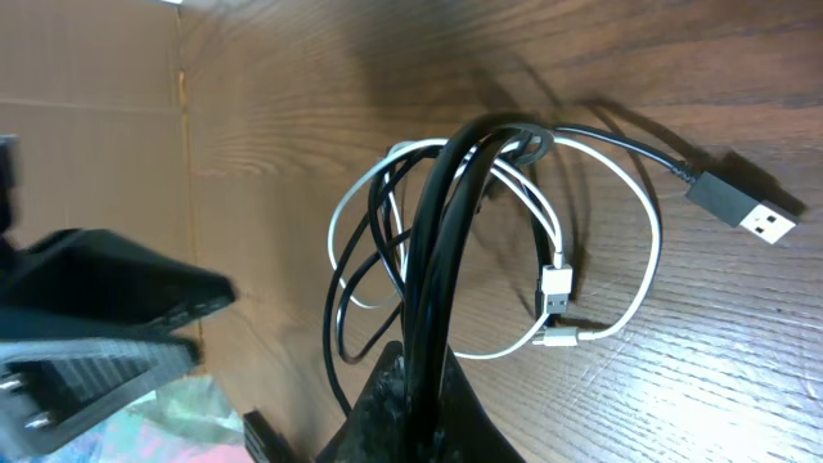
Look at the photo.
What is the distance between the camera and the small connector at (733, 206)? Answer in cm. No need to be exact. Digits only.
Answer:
15
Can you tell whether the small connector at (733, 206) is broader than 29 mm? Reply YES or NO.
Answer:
NO.
